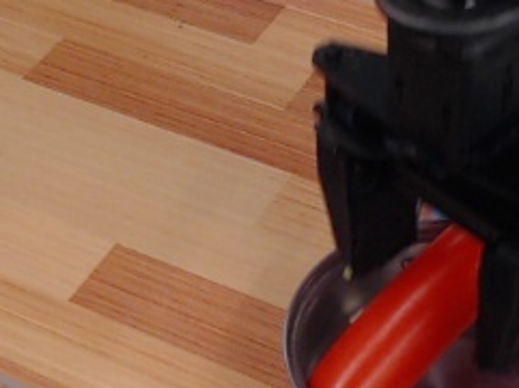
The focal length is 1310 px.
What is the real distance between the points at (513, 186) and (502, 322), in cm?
4.0
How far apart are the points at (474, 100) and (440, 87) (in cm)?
0.9
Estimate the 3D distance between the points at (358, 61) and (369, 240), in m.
0.056
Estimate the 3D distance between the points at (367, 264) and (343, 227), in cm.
1.6
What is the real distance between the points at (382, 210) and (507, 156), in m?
0.063
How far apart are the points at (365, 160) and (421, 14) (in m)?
0.075
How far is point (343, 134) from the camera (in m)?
0.365
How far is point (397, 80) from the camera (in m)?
0.332
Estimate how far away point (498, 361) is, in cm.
35.3
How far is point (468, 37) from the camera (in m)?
0.300
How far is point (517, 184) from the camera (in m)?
0.322
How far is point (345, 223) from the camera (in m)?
0.382
